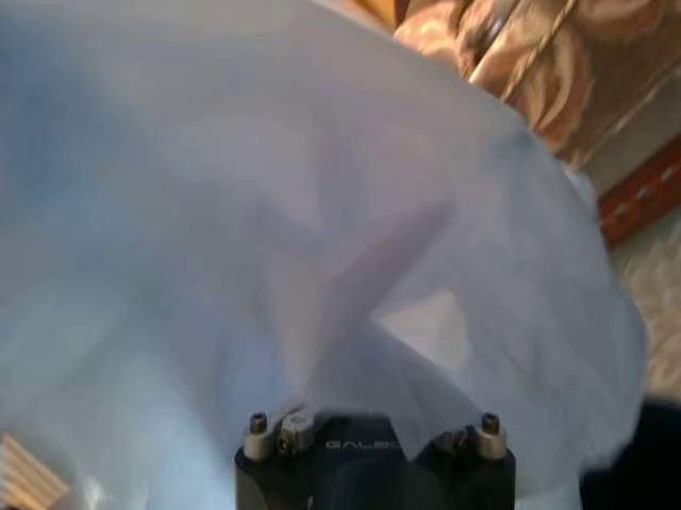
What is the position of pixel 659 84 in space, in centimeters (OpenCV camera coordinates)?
(46.7, -19.7, 50.9)

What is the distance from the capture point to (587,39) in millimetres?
525

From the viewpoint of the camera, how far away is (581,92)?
1.820ft

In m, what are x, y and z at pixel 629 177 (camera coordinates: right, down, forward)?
(0.546, -0.120, 0.655)

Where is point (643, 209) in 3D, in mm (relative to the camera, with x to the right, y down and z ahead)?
(579, -75, 663)

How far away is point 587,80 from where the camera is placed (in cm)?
54.4

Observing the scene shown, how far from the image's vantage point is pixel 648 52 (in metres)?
0.495

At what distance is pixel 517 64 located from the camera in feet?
1.966

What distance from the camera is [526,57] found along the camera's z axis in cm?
58.6

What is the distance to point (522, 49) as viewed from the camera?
0.591 metres

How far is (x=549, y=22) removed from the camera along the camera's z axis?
1.806ft

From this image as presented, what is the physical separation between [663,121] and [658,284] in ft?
0.811

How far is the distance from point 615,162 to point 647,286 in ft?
0.714

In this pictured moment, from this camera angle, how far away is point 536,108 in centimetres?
59.8
